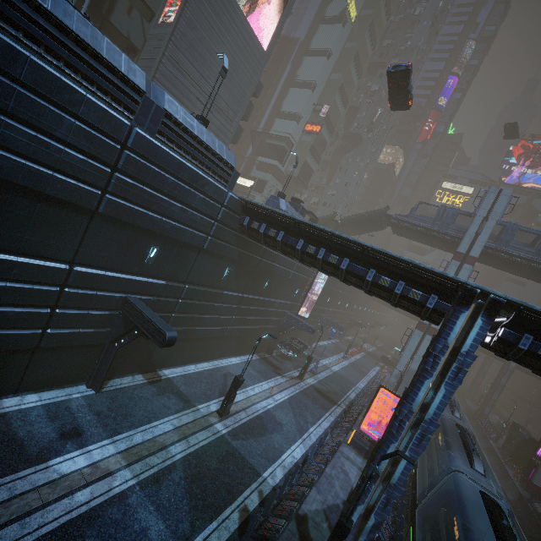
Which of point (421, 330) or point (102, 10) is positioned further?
point (421, 330)

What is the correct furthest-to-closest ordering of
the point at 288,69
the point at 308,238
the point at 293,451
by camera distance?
the point at 288,69 → the point at 293,451 → the point at 308,238

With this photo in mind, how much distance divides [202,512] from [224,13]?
3245 cm

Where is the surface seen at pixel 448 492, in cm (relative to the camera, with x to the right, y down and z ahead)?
(767, 957, 1166)

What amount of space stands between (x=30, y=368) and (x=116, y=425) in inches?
168

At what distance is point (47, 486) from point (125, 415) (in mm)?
4068

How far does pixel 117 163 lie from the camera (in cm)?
1055

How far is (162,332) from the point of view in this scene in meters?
11.4

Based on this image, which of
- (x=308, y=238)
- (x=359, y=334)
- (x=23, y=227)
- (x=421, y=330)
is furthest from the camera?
(x=359, y=334)

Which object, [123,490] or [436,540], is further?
[436,540]

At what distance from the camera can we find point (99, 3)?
1844 cm

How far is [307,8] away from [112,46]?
59.4m

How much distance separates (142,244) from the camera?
12.8 m

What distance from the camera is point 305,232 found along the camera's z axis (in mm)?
14367

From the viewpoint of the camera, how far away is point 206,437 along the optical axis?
540 inches

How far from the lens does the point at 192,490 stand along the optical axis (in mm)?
10734

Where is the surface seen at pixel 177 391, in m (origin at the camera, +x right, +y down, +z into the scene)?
(-5.50, 7.21, 16.08)

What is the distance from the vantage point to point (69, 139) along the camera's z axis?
9000 millimetres

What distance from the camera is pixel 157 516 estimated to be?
9.29 m

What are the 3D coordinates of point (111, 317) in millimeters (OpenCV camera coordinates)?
(-7593, 2236, 12891)

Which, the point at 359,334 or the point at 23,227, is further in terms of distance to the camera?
the point at 359,334

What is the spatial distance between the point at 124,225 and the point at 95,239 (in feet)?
4.28

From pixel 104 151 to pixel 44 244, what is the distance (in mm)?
4025
